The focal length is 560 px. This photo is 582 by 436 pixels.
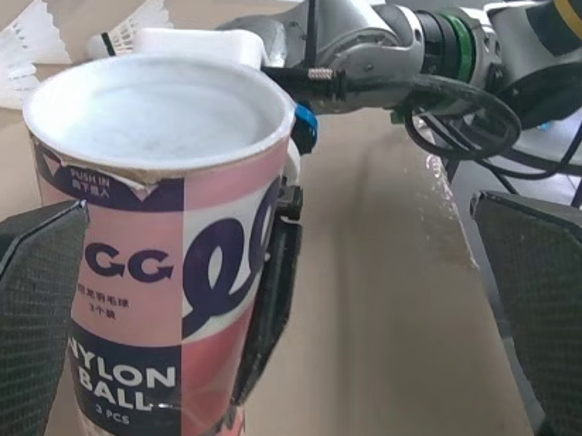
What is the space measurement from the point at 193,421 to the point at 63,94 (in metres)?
0.104

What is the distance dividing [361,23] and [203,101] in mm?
168

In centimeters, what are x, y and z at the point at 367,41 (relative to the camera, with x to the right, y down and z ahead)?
(3.9, -9.2, 29.2)

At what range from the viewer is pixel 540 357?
85 millimetres

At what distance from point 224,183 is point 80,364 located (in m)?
0.076

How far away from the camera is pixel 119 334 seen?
0.146 metres

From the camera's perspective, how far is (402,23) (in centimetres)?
31.7

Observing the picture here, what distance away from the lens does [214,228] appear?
0.135m

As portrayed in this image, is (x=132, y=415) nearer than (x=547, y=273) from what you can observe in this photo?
No

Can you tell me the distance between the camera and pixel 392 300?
307 millimetres

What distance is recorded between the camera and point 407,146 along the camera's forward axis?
1.470 ft

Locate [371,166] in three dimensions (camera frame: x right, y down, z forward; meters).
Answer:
(0.059, -0.038, 0.419)

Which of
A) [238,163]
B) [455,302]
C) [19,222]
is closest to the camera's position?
[19,222]

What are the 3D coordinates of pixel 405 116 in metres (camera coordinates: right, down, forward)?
(0.072, -0.064, 0.360)

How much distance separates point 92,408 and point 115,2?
1.868 ft

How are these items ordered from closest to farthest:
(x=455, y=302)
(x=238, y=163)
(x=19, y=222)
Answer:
1. (x=19, y=222)
2. (x=238, y=163)
3. (x=455, y=302)

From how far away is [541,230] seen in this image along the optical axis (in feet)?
0.279

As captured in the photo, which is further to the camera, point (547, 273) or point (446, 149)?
point (446, 149)

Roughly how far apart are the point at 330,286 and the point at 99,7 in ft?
1.524

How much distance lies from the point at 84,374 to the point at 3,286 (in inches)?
4.24

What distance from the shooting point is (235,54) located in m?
0.222

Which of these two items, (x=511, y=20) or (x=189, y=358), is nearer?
(x=189, y=358)

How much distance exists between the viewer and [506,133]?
0.358 m
